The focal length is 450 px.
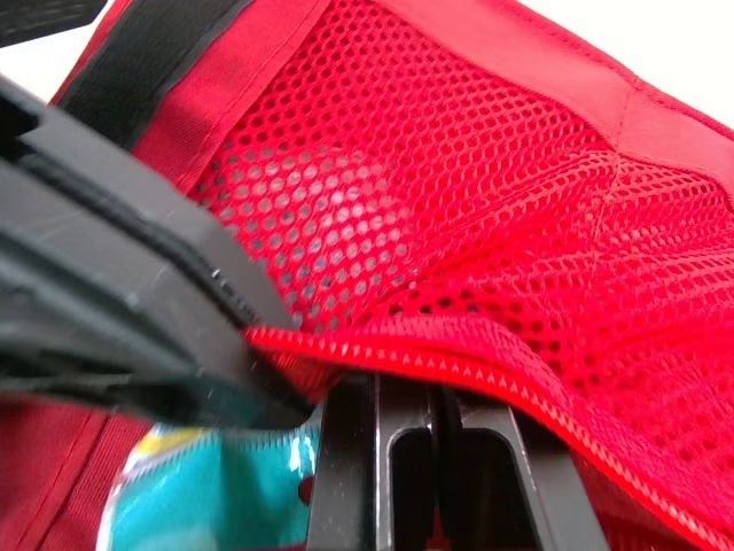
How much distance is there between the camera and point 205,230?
0.064 m

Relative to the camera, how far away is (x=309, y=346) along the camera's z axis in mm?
66

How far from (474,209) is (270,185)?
4.9 cm

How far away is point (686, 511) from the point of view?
0.069m

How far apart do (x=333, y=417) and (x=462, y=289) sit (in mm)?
44

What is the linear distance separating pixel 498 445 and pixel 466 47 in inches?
4.69

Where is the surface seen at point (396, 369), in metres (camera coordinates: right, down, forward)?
(0.004, 0.014, 0.065)

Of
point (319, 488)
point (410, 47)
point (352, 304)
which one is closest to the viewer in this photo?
point (319, 488)

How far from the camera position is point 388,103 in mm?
122

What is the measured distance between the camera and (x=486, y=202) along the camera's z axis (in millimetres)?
107

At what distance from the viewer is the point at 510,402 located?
2.46 inches

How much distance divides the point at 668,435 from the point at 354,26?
0.433 feet

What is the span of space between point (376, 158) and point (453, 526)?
83 millimetres

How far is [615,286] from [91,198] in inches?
4.01

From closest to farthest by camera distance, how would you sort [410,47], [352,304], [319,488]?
[319,488] → [352,304] → [410,47]

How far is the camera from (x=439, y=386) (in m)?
0.067

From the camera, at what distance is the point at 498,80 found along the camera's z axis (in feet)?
0.422

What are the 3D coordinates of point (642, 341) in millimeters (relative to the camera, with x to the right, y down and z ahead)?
(58, 14, 94)

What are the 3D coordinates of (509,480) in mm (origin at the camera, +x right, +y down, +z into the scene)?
(18, 27, 58)

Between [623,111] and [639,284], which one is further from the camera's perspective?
[623,111]

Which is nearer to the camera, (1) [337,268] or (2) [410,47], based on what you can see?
(1) [337,268]

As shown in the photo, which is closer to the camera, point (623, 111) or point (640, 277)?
point (640, 277)

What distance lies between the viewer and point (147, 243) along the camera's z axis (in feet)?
0.201
